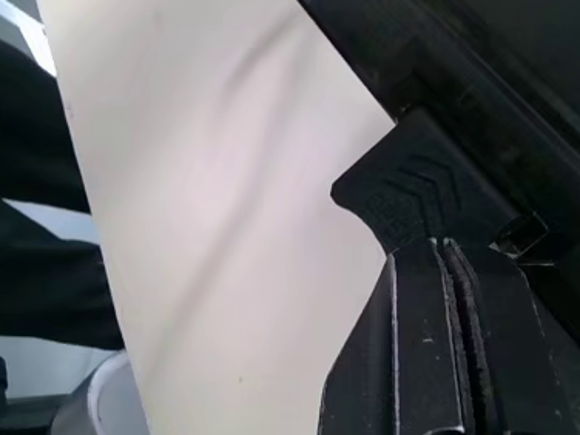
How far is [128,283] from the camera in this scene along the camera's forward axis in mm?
199

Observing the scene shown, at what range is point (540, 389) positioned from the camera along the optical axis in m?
0.06

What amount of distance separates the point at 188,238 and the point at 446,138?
0.356 feet

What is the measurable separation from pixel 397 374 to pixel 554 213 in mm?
42

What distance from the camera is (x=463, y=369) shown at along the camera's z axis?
64 mm

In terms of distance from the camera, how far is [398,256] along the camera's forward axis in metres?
0.08

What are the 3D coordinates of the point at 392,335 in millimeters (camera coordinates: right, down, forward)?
(12, 13, 68)

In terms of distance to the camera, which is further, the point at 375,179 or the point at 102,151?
the point at 102,151

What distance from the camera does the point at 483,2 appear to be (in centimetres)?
10.8

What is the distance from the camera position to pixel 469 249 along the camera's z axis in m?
0.08

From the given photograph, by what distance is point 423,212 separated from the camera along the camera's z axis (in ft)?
0.33

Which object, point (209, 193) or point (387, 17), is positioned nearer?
point (387, 17)

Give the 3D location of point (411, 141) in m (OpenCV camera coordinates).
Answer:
(0.021, -0.013, 0.104)

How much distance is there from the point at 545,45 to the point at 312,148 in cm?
8.6

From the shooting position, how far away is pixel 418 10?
4.55 inches

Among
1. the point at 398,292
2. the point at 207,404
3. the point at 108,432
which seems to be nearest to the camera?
the point at 398,292

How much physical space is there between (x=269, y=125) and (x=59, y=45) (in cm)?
14.2

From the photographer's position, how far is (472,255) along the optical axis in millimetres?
79

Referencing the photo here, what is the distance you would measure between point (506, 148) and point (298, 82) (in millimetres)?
103

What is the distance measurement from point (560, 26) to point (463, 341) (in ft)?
0.20

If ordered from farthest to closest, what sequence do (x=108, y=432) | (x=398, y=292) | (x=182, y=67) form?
(x=108, y=432)
(x=182, y=67)
(x=398, y=292)

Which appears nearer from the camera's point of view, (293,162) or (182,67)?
(293,162)

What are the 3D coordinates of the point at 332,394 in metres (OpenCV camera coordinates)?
(0.005, 0.019, 0.064)
